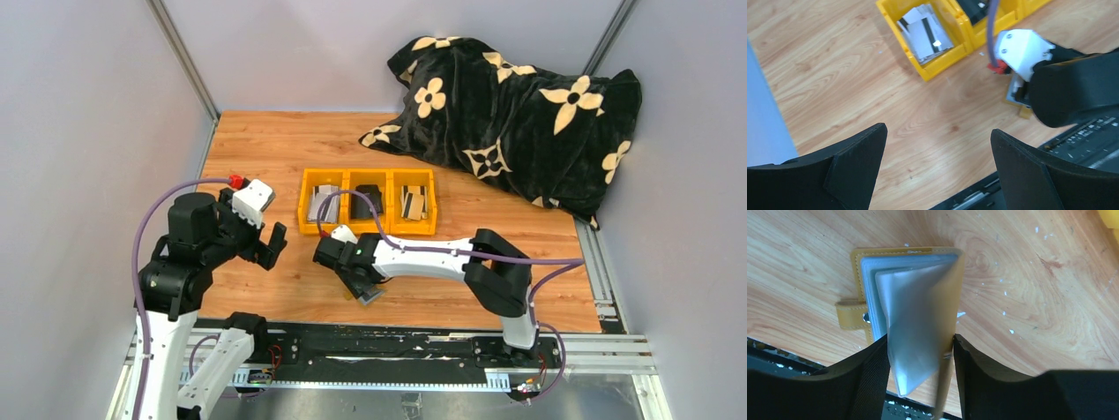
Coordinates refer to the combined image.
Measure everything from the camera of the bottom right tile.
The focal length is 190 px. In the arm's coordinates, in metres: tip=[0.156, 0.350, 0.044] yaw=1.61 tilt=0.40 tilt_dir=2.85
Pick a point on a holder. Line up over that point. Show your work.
Holder: pixel (913, 319)
Spot straight below the gripper: (923, 338)
Error right in the image ≈ -0.007 m
Error up in the image ≈ 0.023 m
Image right, in the arm's axes = (cos(yaw), sin(yaw)) = (cos(1.61), sin(1.61)) = (-0.039, 0.999)
Image up, in the arm's axes = (-sin(yaw), cos(yaw)) = (-0.999, -0.039)
Move = error right × image right + error up × image up = -0.007 × (-0.039, 0.999) + 0.023 × (-0.999, -0.039) = (-0.023, -0.008) m
Target = tip + move = (0.156, 0.350) + (-0.023, -0.008) = (0.133, 0.342) m
Length of the move = √((-0.023)² + (-0.008)²) = 0.024 m
Already lined up (within 0.02 m)? 0.024 ≥ 0.02, so no
